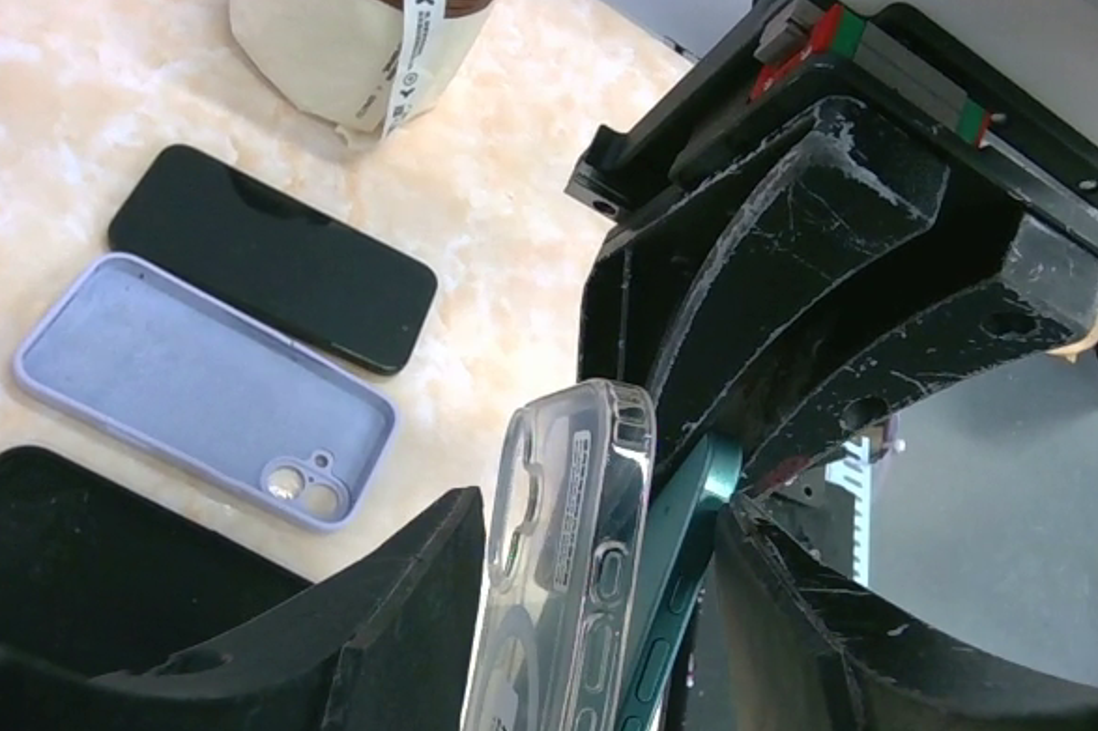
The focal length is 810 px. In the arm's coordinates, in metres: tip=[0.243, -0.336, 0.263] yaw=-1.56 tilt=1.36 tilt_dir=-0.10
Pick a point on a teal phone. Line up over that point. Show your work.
Teal phone: pixel (679, 522)
Where the gripper would land: (590, 514)
Offset right in the picture ~ 0.017 m
Offset up in the picture ~ 0.000 m
Picture right, in the arm's axes = (cos(yaw), sin(yaw)) = (cos(-1.56), sin(-1.56)) = (0.011, -1.000)
Picture up, in the arm's axes = (-sin(yaw), cos(yaw)) = (1.000, 0.011)
Move = offset right * picture right + offset up * picture up = 0.017 * (0.011, -1.000) + 0.000 * (1.000, 0.011) = (0.000, -0.017) m
New position = tip + move = (0.243, -0.336) + (0.000, -0.017) = (0.243, -0.353) m
Distance to move = sqrt(0.000**2 + (-0.017)**2) = 0.017 m
Lined up to begin with (within 0.02 m)? 0.017 < 0.02, so yes
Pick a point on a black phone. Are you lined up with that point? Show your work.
Black phone: pixel (229, 232)
Where the gripper would land: (590, 514)
Offset right in the picture ~ -0.079 m
Offset up in the picture ~ 0.202 m
Picture right, in the arm's axes = (cos(yaw), sin(yaw)) = (cos(-1.56), sin(-1.56)) = (0.011, -1.000)
Picture up, in the arm's axes = (-sin(yaw), cos(yaw)) = (1.000, 0.011)
Move = offset right * picture right + offset up * picture up = -0.079 * (0.011, -1.000) + 0.202 * (1.000, 0.011) = (0.201, 0.081) m
New position = tip + move = (0.243, -0.336) + (0.201, 0.081) = (0.444, -0.255) m
Distance to move = sqrt(0.201**2 + 0.081**2) = 0.217 m
Lined up (within 0.02 m)? 0.217 >= 0.02, so no
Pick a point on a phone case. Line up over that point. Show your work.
Phone case: pixel (139, 358)
Where the gripper would land: (590, 514)
Offset right in the picture ~ -0.102 m
Offset up in the picture ~ 0.127 m
Picture right, in the arm's axes = (cos(yaw), sin(yaw)) = (cos(-1.56), sin(-1.56)) = (0.011, -1.000)
Picture up, in the arm's axes = (-sin(yaw), cos(yaw)) = (1.000, 0.011)
Move = offset right * picture right + offset up * picture up = -0.102 * (0.011, -1.000) + 0.127 * (1.000, 0.011) = (0.126, 0.103) m
New position = tip + move = (0.243, -0.336) + (0.126, 0.103) = (0.369, -0.233) m
Distance to move = sqrt(0.126**2 + 0.103**2) = 0.163 m
Lined up to begin with (within 0.02 m)? 0.163 >= 0.02, so no
